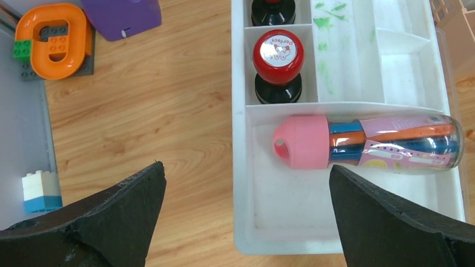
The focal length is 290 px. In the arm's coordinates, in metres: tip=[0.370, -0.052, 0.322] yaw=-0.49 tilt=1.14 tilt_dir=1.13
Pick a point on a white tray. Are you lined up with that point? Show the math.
White tray: pixel (244, 228)
Where the gripper would land if it went straight down: (258, 186)
Gap right in the picture ≈ -0.006 m
Gap up in the picture ≈ -0.031 m
Picture right, in the arm's axes = (cos(yaw), sin(yaw)) = (cos(-0.49), sin(-0.49)) = (0.882, -0.471)
Picture up, in the arm's axes = (-sin(yaw), cos(yaw)) = (0.471, 0.882)
Move = gap right * picture right + gap up * picture up = -0.006 * (0.882, -0.471) + (-0.031) * (0.471, 0.882) = (-0.020, -0.025) m
Target = tip + move = (0.370, -0.052) + (-0.020, -0.025) = (0.350, -0.077) m
Length of the move = sqrt((-0.020)^2 + (-0.025)^2) = 0.032 m
Lined up (within 0.02 m)? 0.032 >= 0.02, so no
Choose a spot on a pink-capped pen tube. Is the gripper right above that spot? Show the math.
Pink-capped pen tube: pixel (371, 143)
Where the gripper would land if it went straight down: (258, 186)
Gap right in the picture ≈ 0.084 m
Gap up in the picture ≈ 0.028 m
Picture right, in the arm's axes = (cos(yaw), sin(yaw)) = (cos(-0.49), sin(-0.49)) = (0.882, -0.471)
Picture up, in the arm's axes = (-sin(yaw), cos(yaw)) = (0.471, 0.882)
Move = gap right * picture right + gap up * picture up = 0.084 * (0.882, -0.471) + 0.028 * (0.471, 0.882) = (0.087, -0.015) m
Target = tip + move = (0.370, -0.052) + (0.087, -0.015) = (0.457, -0.067) m
Length of the move = sqrt(0.087^2 + (-0.015)^2) = 0.088 m
Lined up (within 0.02 m)? 0.088 >= 0.02, so no
